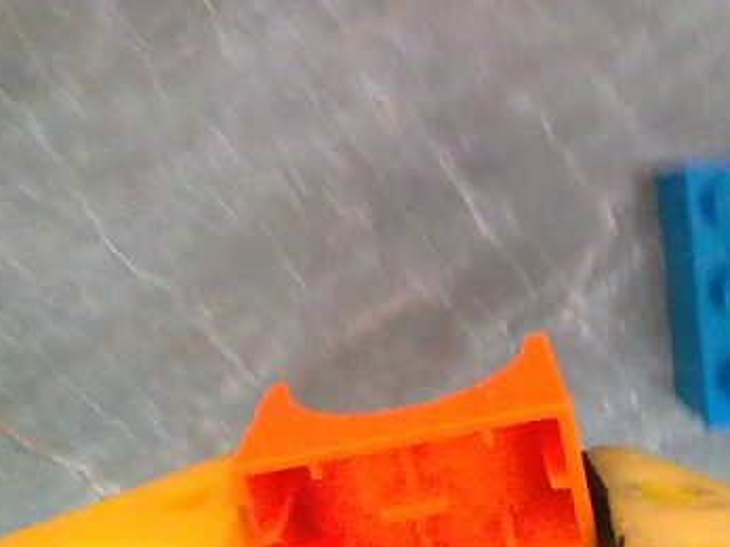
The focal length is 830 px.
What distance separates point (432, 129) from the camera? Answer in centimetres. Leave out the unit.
16.3

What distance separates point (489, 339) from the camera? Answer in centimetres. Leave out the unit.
16.7

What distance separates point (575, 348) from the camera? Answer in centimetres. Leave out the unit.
16.6

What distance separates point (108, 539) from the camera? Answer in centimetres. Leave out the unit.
7.7

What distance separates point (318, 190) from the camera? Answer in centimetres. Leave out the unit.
16.6

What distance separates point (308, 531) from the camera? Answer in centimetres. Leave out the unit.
8.6

